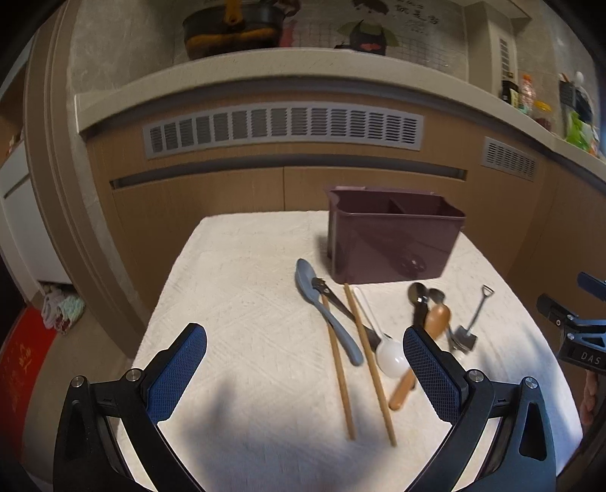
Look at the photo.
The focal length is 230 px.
Pixel (239, 62) nearer to the lens than pixel (212, 201)? (yes/no)
Yes.
Range to pixel (386, 128) (metres)? Answer in a sentence.
The camera is separated from pixel (386, 128) by 0.393 m.
What depth would a depth sensor at the camera report for the white cloth-covered table at (246, 303) (metres)? Answer in a sentence.
Seen from the camera, the white cloth-covered table at (246, 303) lies at a depth of 0.277 m.
Need the farther of pixel (345, 284) and pixel (233, 201) from the camera. Answer in a sentence.
In terms of distance to the camera, between pixel (345, 284) and pixel (233, 201) the larger belongs to pixel (233, 201).
Estimate the camera's range to pixel (167, 164). (in metres) Answer in a sentence.
Judging by eye, pixel (167, 164) is 0.405 m from the camera.
